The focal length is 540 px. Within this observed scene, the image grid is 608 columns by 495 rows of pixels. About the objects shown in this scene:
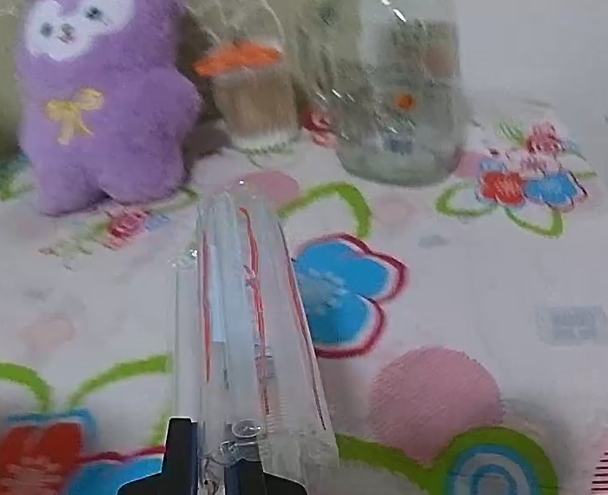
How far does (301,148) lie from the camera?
387 mm

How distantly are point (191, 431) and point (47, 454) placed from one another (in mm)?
128

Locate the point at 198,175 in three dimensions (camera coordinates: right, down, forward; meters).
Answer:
(-0.075, -0.052, 0.378)

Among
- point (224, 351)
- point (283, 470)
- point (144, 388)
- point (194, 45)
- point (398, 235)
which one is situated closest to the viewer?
point (283, 470)

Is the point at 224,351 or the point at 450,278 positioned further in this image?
the point at 450,278

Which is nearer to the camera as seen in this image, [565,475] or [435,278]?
[565,475]

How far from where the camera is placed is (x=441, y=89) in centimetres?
29.3

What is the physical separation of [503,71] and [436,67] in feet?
0.545

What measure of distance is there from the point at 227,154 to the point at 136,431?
24.3cm

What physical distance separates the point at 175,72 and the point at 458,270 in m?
0.230

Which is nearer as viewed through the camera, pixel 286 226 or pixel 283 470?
pixel 283 470

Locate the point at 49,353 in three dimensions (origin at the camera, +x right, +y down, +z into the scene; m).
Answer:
(-0.129, 0.053, 0.247)

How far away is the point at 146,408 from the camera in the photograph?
8.33 inches

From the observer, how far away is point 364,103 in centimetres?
30.3

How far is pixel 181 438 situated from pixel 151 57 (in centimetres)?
30.0

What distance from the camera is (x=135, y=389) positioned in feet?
0.724

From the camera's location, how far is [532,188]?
30.6 cm

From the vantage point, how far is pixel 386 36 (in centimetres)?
27.8

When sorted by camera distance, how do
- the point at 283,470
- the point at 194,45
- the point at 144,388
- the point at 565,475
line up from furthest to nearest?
the point at 194,45 → the point at 144,388 → the point at 565,475 → the point at 283,470

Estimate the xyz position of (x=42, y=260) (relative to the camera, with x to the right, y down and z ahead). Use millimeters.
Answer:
(-170, 6, 321)

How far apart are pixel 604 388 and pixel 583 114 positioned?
0.318 metres

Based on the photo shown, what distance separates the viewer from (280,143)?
15.58 inches

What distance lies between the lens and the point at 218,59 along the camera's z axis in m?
0.332
